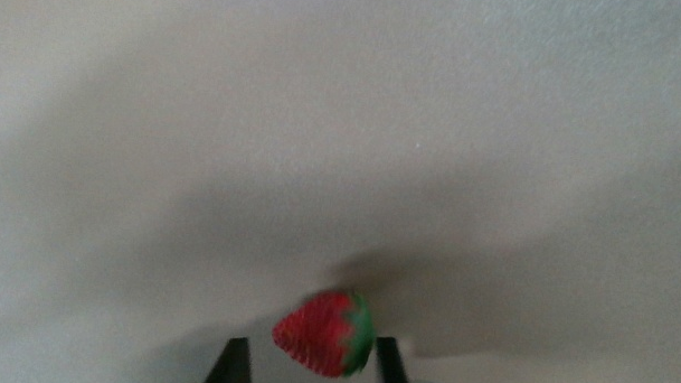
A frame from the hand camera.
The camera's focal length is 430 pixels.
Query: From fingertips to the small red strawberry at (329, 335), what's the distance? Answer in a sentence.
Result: The distance separating the small red strawberry at (329, 335) from the fingertips is 2.3 cm.
